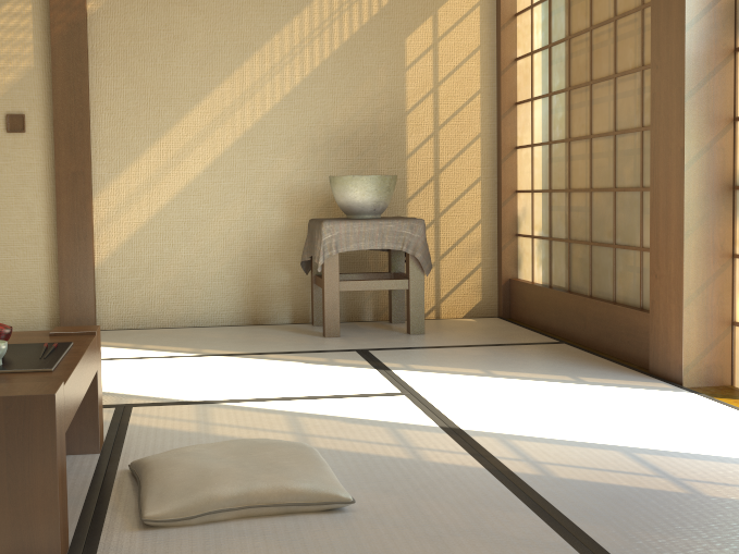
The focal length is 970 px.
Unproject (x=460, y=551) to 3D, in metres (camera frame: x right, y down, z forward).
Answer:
(0.18, 0.55, 1.98)

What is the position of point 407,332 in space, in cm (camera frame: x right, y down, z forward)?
(19, 29, 502)

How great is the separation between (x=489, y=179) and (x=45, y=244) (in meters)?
2.55

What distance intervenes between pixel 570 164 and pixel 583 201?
9.4 inches

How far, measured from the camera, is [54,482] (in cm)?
183

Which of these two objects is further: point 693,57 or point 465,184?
point 465,184

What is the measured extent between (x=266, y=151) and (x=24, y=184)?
1345mm

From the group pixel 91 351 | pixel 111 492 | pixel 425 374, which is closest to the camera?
pixel 111 492

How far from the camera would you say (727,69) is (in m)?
3.59

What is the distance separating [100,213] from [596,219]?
263 centimetres

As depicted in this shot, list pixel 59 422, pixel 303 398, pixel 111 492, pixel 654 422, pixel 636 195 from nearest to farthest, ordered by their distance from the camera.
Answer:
1. pixel 59 422
2. pixel 111 492
3. pixel 654 422
4. pixel 303 398
5. pixel 636 195

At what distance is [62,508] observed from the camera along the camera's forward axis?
189 centimetres

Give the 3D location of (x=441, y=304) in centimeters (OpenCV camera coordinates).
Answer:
(41, 16, 566)

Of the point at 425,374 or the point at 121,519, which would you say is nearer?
the point at 121,519

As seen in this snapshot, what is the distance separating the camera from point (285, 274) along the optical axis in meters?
5.48

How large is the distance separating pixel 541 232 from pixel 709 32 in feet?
6.03

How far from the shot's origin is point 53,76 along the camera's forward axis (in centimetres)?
507

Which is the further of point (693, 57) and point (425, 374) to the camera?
point (425, 374)

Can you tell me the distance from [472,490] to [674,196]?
1762mm

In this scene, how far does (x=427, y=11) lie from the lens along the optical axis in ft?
18.1

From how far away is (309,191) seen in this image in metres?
5.46

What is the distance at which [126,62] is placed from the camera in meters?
5.21

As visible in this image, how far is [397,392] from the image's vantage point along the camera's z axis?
3.54 metres
